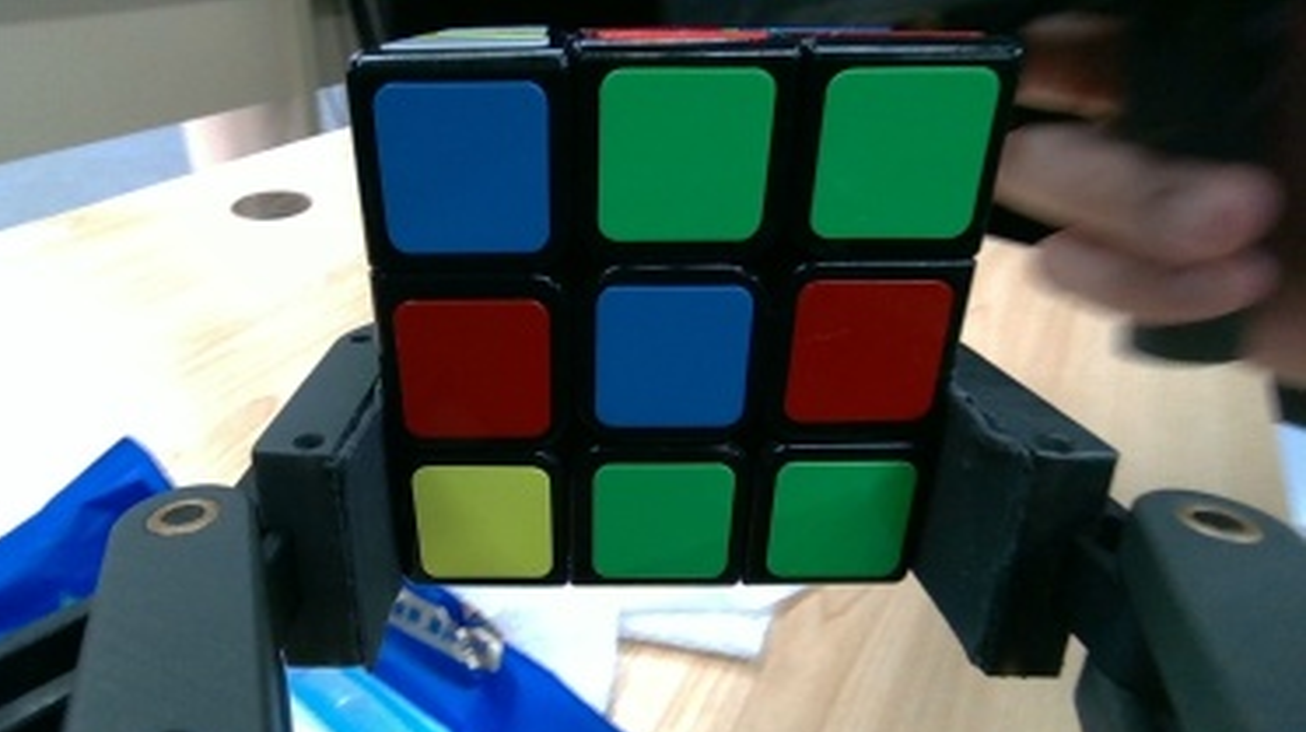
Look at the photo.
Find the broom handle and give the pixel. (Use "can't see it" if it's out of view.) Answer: can't see it
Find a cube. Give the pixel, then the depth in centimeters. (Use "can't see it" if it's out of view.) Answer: (681, 316), 7.9 cm
